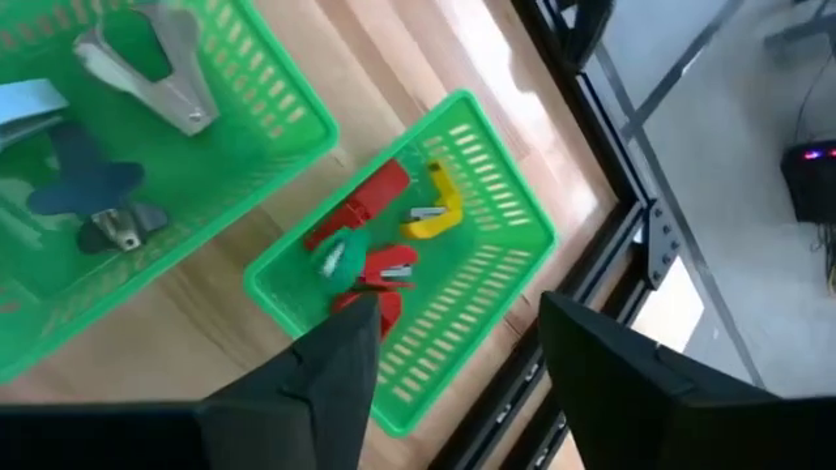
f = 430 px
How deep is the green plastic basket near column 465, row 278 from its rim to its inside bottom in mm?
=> 53
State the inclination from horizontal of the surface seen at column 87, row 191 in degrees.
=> 34
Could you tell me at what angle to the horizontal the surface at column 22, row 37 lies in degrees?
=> 68
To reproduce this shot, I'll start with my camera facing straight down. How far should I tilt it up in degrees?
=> 31
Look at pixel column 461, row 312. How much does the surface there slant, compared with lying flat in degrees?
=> 76
